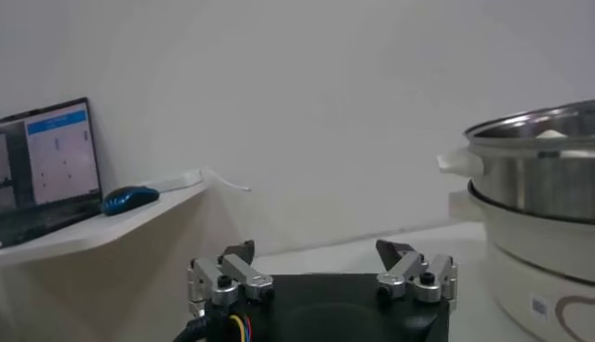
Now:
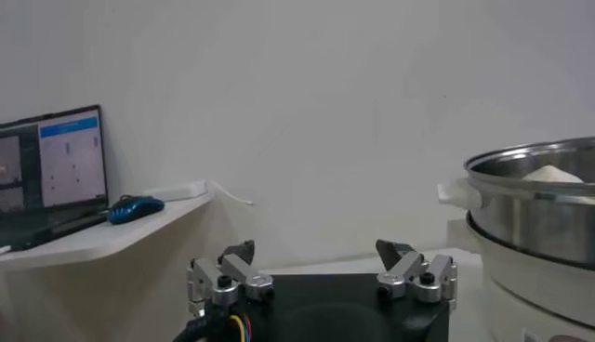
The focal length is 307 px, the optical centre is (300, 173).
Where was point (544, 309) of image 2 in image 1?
[551, 271]
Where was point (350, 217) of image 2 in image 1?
[348, 198]
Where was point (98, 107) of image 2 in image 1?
[85, 100]
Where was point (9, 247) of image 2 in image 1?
[1, 244]
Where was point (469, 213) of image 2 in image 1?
[470, 182]
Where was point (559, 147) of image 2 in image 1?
[560, 112]
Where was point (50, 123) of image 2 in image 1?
[37, 119]
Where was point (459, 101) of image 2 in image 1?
[455, 74]
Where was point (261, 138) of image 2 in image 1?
[255, 122]
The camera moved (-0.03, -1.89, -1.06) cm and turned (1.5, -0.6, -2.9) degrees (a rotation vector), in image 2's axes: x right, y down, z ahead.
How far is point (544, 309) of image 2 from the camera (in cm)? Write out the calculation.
In image 1: (551, 271)
Lens distortion: small
With the camera's turn undone = (551, 271) rotated by (-1.5, 0.6, 2.9) degrees = (553, 294)
Disparity in y = 294 − 309 = -15 px
Pixels from centre = 294 − 173 = 121 px
Depth = (focal length × move down − pixels from centre × move ahead) ÷ disparity = (307 × (-1.89) − 121 × (-1.06)) ÷ (-15) = (-580.23 − (-128.26)) ÷ (-15) = -451.97 ÷ (-15) = 30.1 cm
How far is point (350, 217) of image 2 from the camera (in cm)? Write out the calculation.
In image 1: (348, 198)
Lens distortion: small
With the camera's turn undone = (348, 198) rotated by (-1.5, 0.6, 2.9) degrees = (350, 209)
Disparity in y = 209 − 217 = -8 px, too small to triangulate
Depth ≈ 69.3 cm
